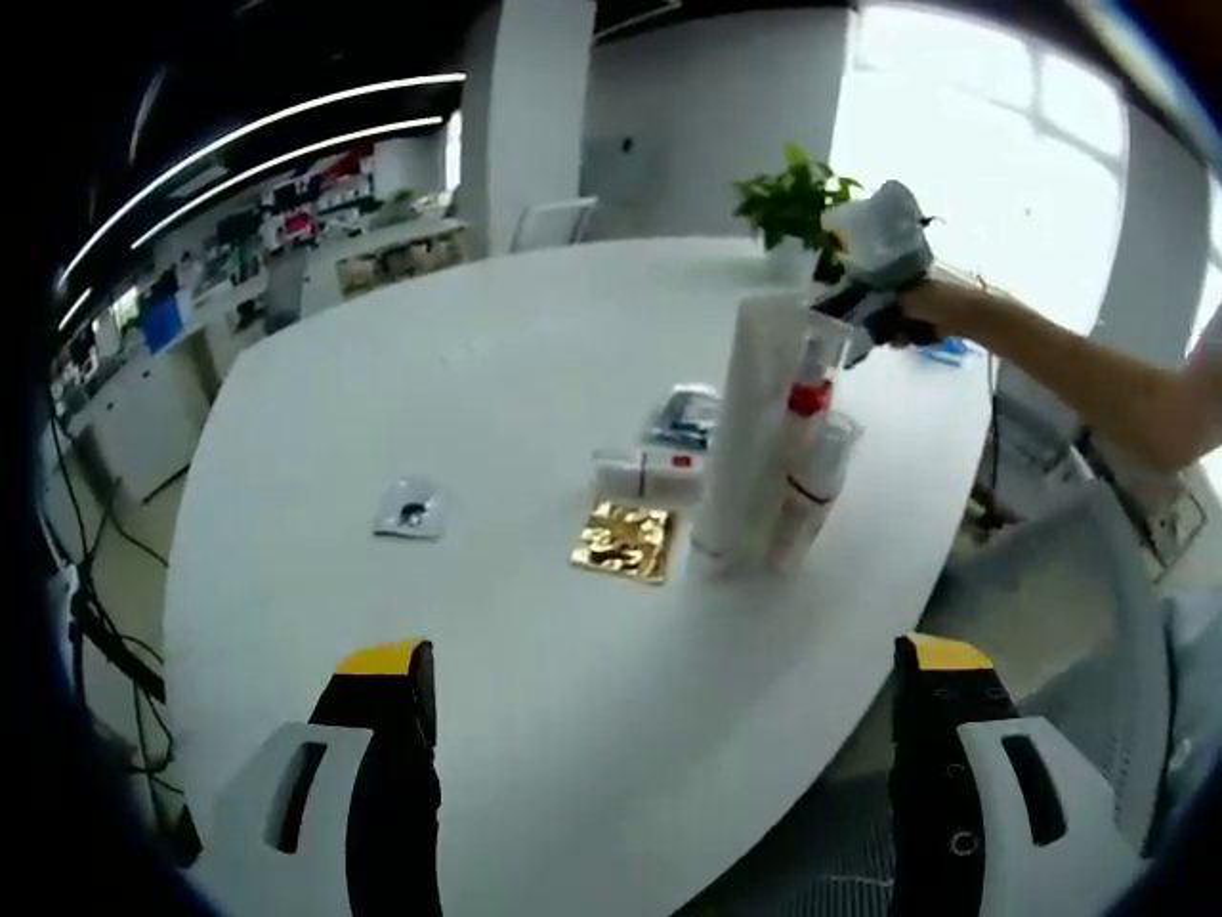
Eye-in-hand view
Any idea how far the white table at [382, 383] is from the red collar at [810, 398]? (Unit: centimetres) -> about 48.5 cm
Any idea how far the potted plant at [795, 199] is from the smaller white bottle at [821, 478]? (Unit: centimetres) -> about 93.0 cm
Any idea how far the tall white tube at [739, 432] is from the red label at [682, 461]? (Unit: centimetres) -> about 12.8 cm
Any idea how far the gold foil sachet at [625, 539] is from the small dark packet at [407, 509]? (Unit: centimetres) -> about 17.9 cm
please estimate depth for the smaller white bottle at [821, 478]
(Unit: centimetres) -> about 20.5 cm
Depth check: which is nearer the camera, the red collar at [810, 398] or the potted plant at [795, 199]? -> the red collar
